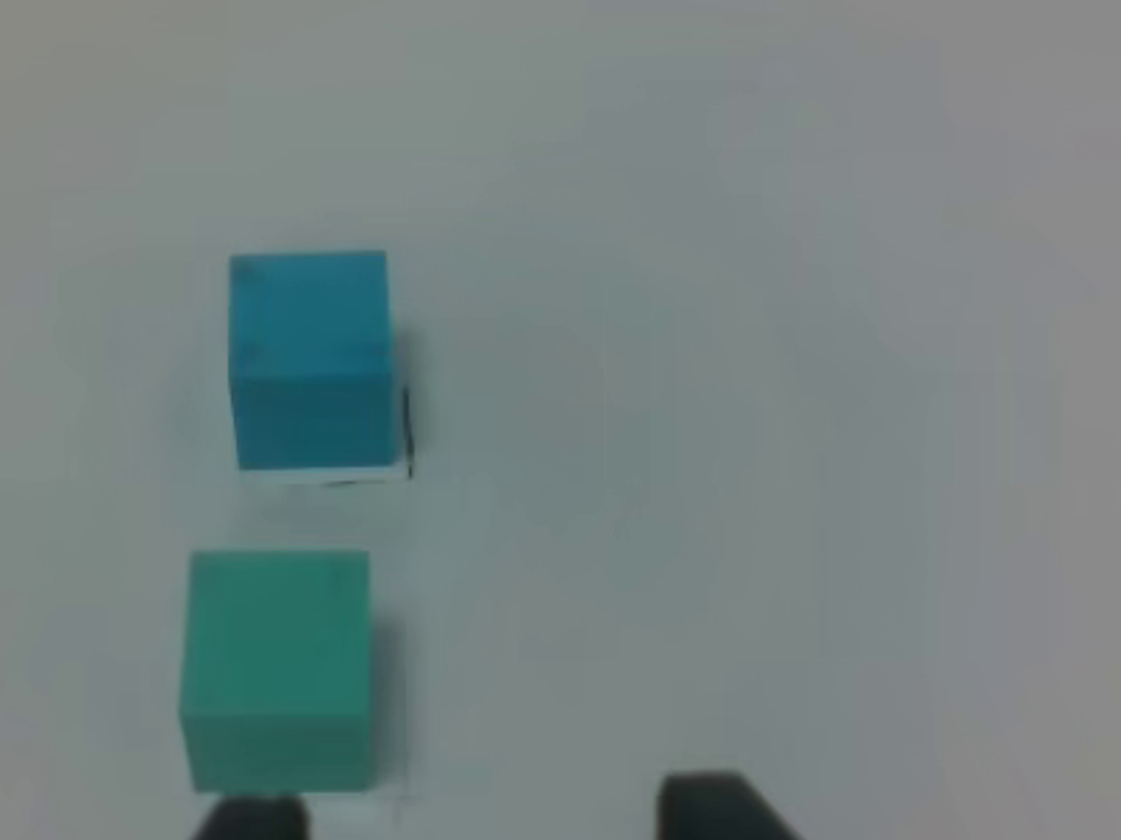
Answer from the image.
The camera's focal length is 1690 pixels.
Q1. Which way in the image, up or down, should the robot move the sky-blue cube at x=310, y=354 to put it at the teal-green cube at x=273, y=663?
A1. down

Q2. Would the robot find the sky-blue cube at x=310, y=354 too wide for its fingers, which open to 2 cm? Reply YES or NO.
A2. YES

